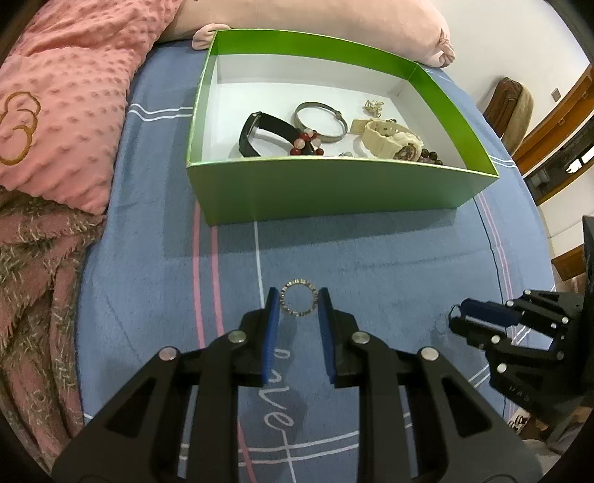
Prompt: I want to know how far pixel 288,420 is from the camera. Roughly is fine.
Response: 122 mm

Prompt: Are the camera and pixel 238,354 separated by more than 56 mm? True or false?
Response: true

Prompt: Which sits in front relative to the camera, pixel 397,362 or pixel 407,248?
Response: pixel 397,362

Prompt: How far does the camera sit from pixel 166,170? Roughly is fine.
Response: 170 mm

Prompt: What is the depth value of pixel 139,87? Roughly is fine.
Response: 191 mm

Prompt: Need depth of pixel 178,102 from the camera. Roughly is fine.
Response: 202 mm

